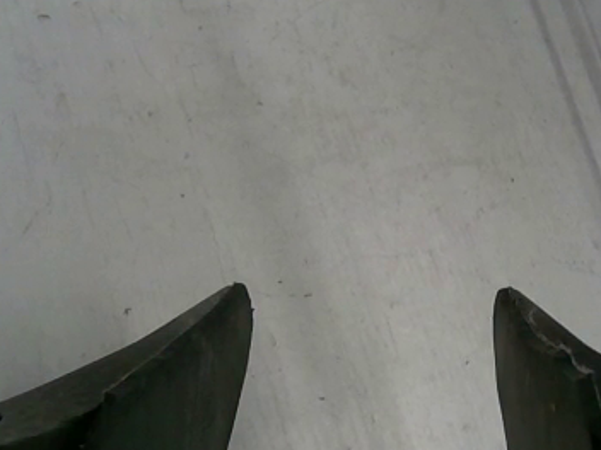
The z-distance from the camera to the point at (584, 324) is 27.9 cm.
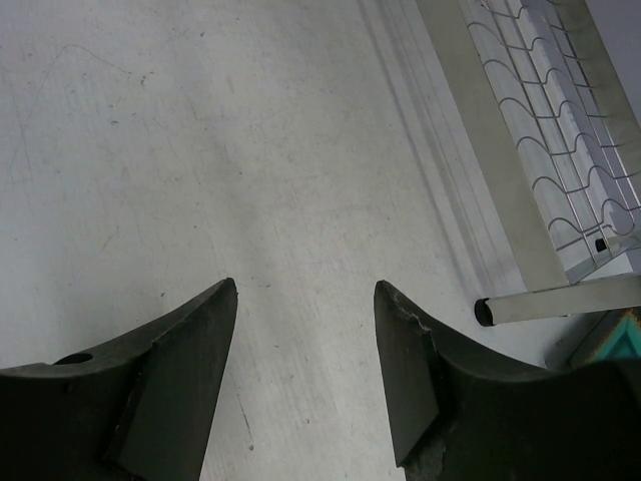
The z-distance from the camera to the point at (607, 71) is 44.7 cm.
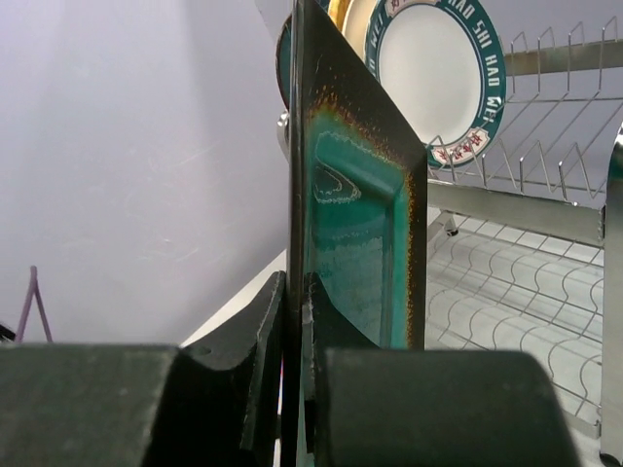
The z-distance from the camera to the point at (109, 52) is 73.8 cm.
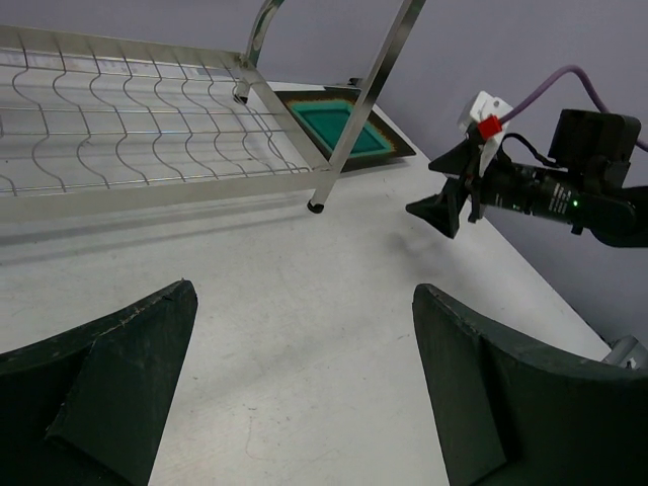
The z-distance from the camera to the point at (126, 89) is 57.6 cm.
